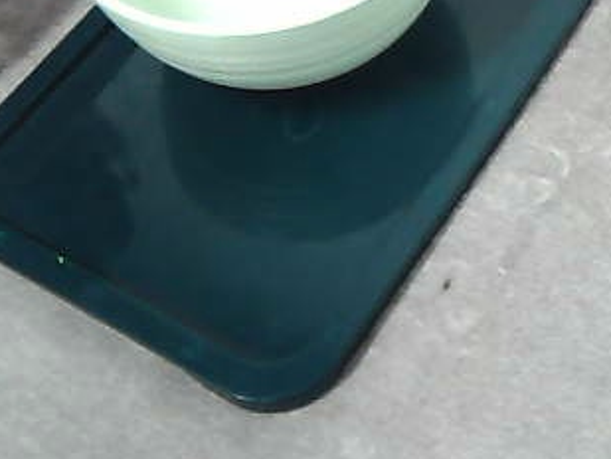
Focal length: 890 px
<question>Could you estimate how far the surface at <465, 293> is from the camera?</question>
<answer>276 mm</answer>
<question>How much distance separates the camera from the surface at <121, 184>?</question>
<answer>318 mm</answer>
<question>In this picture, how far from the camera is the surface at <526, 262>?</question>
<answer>278 mm</answer>
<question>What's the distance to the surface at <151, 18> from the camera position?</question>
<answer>268 mm</answer>
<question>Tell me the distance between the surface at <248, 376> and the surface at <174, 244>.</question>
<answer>58 mm</answer>
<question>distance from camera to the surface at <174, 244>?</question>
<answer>300 mm</answer>
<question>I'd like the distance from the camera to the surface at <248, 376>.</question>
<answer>265 mm</answer>
